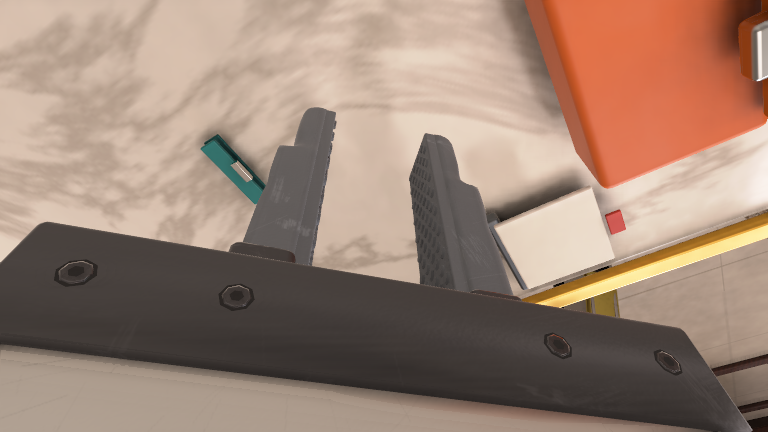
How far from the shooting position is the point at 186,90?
0.943 feet

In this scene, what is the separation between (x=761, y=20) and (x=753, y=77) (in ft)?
0.082

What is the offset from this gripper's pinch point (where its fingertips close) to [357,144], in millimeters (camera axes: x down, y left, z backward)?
(-29, 17, -164)

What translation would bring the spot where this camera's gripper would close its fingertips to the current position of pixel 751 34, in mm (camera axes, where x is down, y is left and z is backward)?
(-51, -159, -25)

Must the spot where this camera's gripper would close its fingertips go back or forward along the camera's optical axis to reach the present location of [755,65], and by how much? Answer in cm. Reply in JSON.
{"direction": "forward", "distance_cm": 3.2}

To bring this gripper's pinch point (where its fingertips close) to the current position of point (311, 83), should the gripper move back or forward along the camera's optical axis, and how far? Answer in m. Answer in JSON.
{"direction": "forward", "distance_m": 0.135}

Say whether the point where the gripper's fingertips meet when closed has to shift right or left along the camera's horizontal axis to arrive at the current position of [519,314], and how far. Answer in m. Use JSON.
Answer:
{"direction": "right", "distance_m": 0.026}

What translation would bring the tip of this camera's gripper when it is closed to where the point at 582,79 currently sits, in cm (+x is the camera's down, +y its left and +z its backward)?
(-4.3, -10.3, -5.9)

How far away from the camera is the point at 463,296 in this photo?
0.230ft

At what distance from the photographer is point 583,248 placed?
359 mm

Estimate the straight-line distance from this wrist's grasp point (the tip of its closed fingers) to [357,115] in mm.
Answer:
158

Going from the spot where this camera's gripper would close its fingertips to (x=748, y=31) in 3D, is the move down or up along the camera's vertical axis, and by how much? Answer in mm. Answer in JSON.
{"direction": "up", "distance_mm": 53}

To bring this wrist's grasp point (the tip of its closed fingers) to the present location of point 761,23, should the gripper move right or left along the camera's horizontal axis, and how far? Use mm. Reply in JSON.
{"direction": "right", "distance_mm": 161}

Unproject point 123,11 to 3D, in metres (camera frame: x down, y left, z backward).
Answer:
(-0.126, 0.160, -0.256)

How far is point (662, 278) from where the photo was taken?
1.695 metres

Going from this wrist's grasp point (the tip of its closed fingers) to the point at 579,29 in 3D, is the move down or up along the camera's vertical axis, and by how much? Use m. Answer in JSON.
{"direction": "up", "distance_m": 0.062}

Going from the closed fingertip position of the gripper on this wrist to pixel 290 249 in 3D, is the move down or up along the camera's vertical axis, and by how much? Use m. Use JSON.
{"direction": "down", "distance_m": 0.032}

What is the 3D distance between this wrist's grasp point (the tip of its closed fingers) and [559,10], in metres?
0.115
